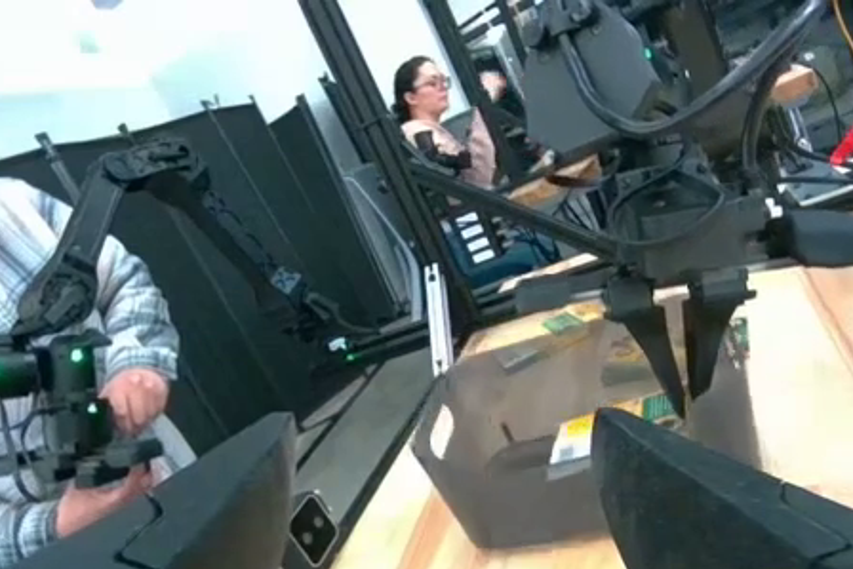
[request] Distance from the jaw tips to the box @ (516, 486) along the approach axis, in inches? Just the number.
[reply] 8.8
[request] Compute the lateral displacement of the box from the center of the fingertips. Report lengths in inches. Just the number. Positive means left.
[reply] -2.3
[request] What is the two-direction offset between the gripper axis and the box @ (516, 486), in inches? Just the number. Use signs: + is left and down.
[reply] [-2.3, 6.1]
